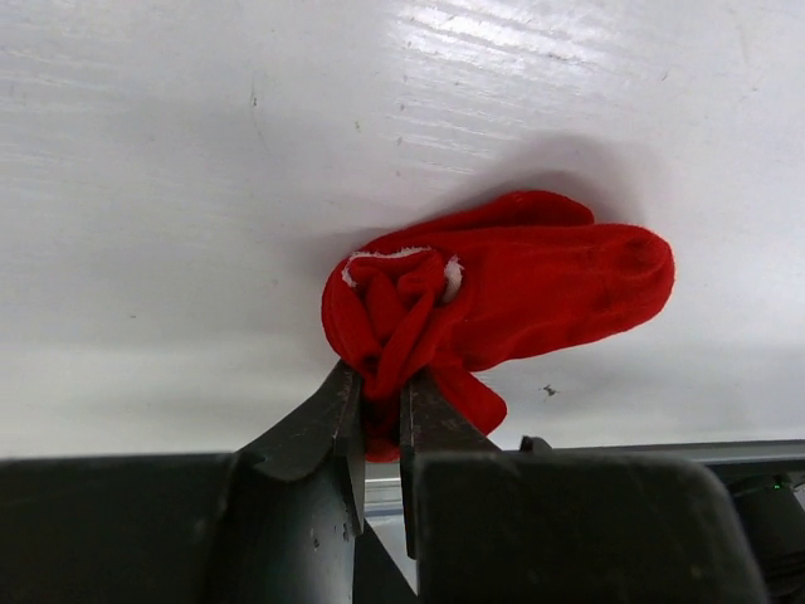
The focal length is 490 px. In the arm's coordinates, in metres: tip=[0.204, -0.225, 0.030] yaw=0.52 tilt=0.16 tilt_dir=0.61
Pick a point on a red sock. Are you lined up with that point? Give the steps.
Red sock: pixel (516, 277)
Spot straight below the gripper: (377, 310)
Gap right in the image ≈ 0.039 m
Gap up in the image ≈ 0.022 m
Image right, in the arm's axes = (cos(yaw), sin(yaw)) = (cos(0.52), sin(0.52)) = (0.868, 0.497)
Image up, in the arm's axes = (-sin(yaw), cos(yaw)) = (-0.497, 0.868)
Move = gap right × image right + gap up × image up = 0.039 × (0.868, 0.497) + 0.022 × (-0.497, 0.868) = (0.023, 0.038) m
New position = tip + move = (0.204, -0.225) + (0.023, 0.038) = (0.227, -0.187) m
Distance to move = √(0.023² + 0.038²) = 0.044 m
Lined up (within 0.02 m)? 0.044 ≥ 0.02, so no
